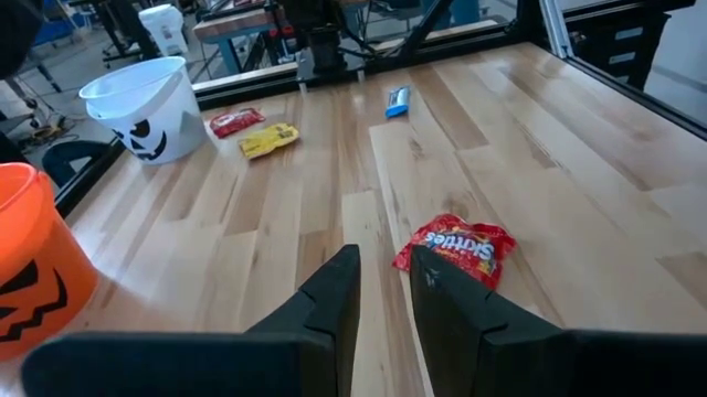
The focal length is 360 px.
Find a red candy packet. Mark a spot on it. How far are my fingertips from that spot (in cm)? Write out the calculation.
Where the fingertips would meet: pixel (389, 264), depth ~ 11.0 cm
Red candy packet: pixel (475, 246), depth ~ 27.9 cm
Ahead = object depth - fingertip depth = 27.9 - 11.0 = 16.9 cm
Right of the fingertips ~ 8.3 cm
Down from the fingertips ~ 1.6 cm
Distance = sqrt(ahead**2 + right**2 + down**2) = sqrt(16.9**2 + 8.3**2 + 1.6**2) = 18.9 cm
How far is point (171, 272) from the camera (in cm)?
34.2
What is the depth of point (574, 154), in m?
0.364
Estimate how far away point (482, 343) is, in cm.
5.8
